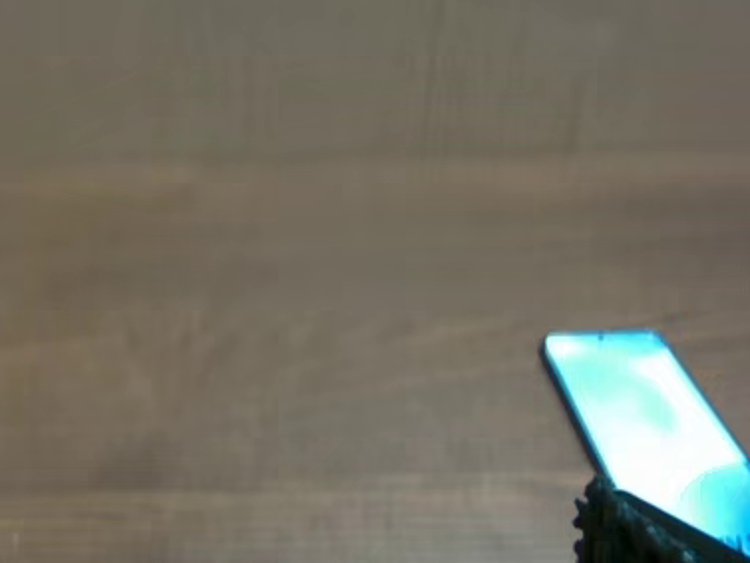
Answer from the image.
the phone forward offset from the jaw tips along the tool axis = 0.19 metres
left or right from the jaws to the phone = Right
